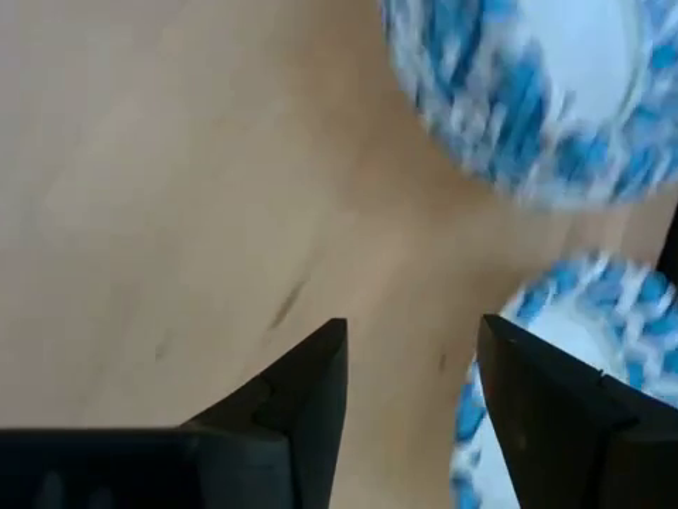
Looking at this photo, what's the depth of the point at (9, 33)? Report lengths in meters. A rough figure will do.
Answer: 0.16 m.
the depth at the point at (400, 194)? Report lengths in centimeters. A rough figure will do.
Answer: 22 cm.
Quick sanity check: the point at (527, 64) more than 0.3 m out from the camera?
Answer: No.
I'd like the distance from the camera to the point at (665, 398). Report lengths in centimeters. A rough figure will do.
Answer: 25 cm.
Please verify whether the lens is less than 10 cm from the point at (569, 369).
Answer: Yes.
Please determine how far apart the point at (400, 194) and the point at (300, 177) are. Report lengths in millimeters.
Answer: 50 mm.
